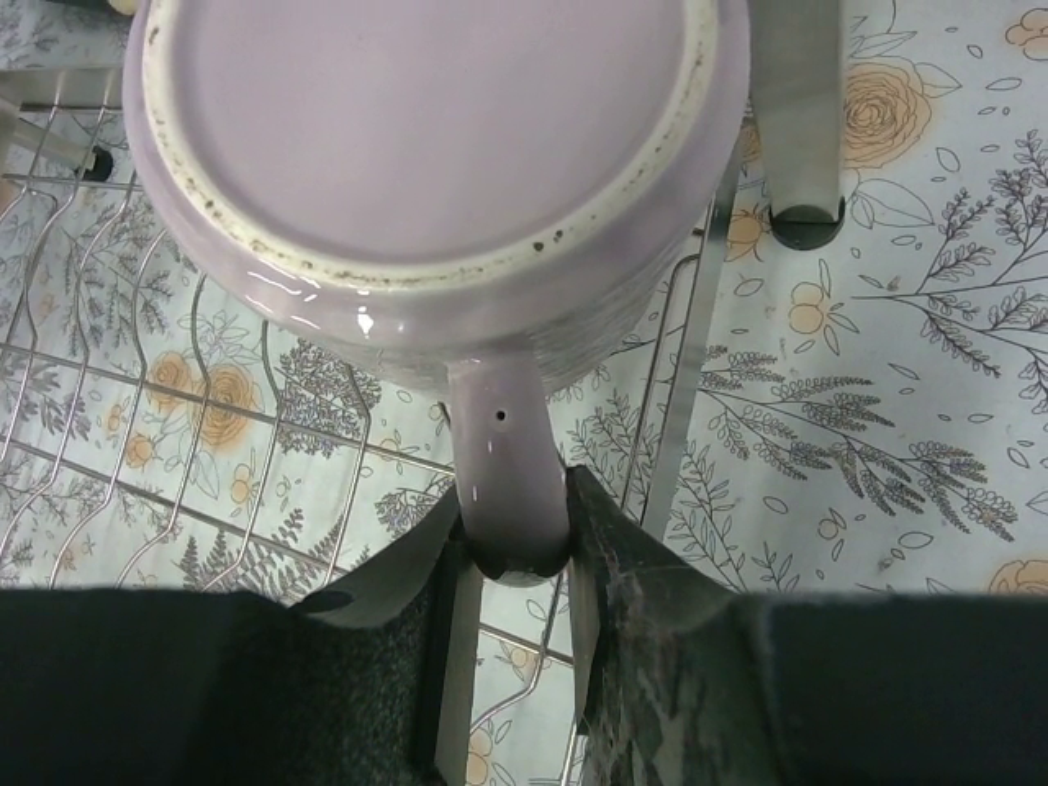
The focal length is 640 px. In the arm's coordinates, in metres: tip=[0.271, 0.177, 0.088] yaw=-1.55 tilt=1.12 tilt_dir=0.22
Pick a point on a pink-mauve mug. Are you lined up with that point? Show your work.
Pink-mauve mug: pixel (434, 164)
Going straight down, the gripper lands at: (620, 498)
Gap right in the picture ≈ 0.014 m, after correcting for the viewing angle (in raw pixels, the point is left of the landing spot)
Gap up in the picture ≈ 0.041 m
Picture right, in the arm's axes = (cos(yaw), sin(yaw)) = (cos(-1.55), sin(-1.55)) = (0.021, -1.000)
Picture up, in the arm's axes = (-sin(yaw), cos(yaw)) = (1.000, 0.021)
Move = gap right * picture right + gap up * picture up = 0.014 * (0.021, -1.000) + 0.041 * (1.000, 0.021) = (0.041, -0.013) m
New position = tip + move = (0.271, 0.177) + (0.041, -0.013) = (0.312, 0.164) m
Length of the move = sqrt(0.041^2 + (-0.013)^2) = 0.043 m
Lined up (within 0.02 m)? 0.043 >= 0.02, so no
